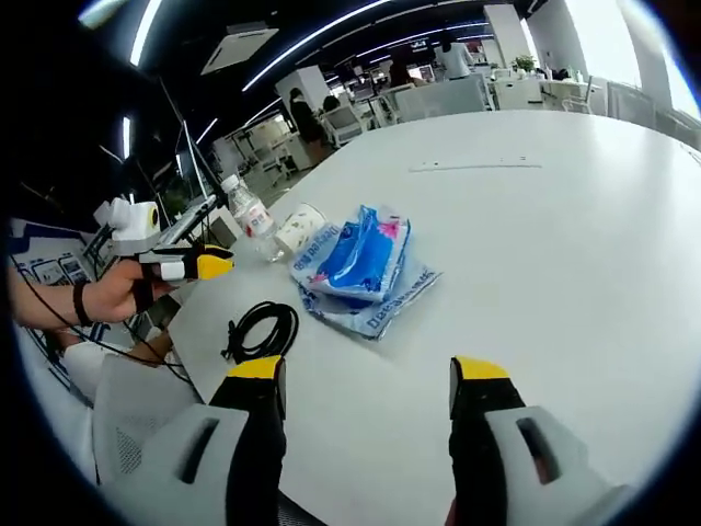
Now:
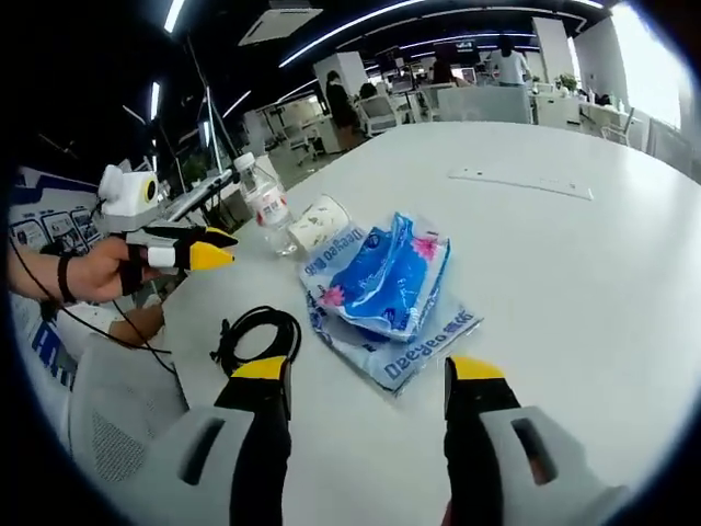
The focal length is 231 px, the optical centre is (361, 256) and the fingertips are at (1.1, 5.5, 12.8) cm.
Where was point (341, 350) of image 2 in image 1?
[331, 319]
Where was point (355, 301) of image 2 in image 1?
[336, 275]
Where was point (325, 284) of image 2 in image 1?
[313, 274]
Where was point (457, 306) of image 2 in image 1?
[421, 268]
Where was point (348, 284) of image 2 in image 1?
[331, 268]
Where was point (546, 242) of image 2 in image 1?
[498, 209]
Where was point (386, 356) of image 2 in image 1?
[367, 315]
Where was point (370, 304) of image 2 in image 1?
[349, 276]
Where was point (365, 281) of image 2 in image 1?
[344, 263]
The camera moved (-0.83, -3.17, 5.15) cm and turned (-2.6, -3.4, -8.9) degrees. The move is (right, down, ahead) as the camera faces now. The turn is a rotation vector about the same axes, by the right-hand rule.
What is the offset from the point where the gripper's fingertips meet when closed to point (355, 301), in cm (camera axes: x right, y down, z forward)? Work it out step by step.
Match in image 1: (336, 275)
Lens distortion: small
Without the rotation = (336, 275) rotated by (2.6, 3.4, 8.9) degrees = (348, 261)
Disparity in y = 261 - 301 = -40 px
Pixels from centre = 261 - 256 = 5 px
Depth = (focal length × move down - pixels from centre × move ahead) / disparity = (231 × (-3.17) - 5 × 5.15) / (-40) = (-732.27 - 25.75) / (-40) = -758.02 / (-40) = 19.0 cm
Right of the camera = (x - centre x) × depth / focal length = (355 - 361) × 19.0 / 231 = -0.5 cm
Down from the camera = (y - centre y) × depth / focal length = (301 - 256) × 19.0 / 231 = 3.7 cm
Offset = (right, down, depth) - fingertips = (-0.5, 3.7, 19.0) - (1.1, 5.5, 12.8) = (-1.6, -1.8, 6.2) cm
If I closed now, would that point be between the fingertips? no
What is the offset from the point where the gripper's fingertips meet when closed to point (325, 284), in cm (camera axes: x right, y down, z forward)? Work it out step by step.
Match in image 1: (313, 274)
Lens distortion: small
Without the rotation = (313, 274) rotated by (2.6, 3.4, 8.9) degrees = (326, 257)
Disparity in y = 257 - 284 = -27 px
Pixels from centre = 257 - 256 = 1 px
Depth = (focal length × move down - pixels from centre × move ahead) / disparity = (231 × (-3.17) - 1 × 5.15) / (-27) = (-732.27 - 5.15) / (-27) = -737.42 / (-27) = 27.3 cm
Right of the camera = (x - centre x) × depth / focal length = (325 - 361) × 27.3 / 231 = -4.3 cm
Down from the camera = (y - centre y) × depth / focal length = (284 - 256) × 27.3 / 231 = 3.3 cm
Offset = (right, down, depth) - fingertips = (-4.3, 3.3, 27.3) - (1.1, 5.5, 12.8) = (-5.4, -2.2, 14.5) cm
If I closed now, would that point be between the fingertips? no
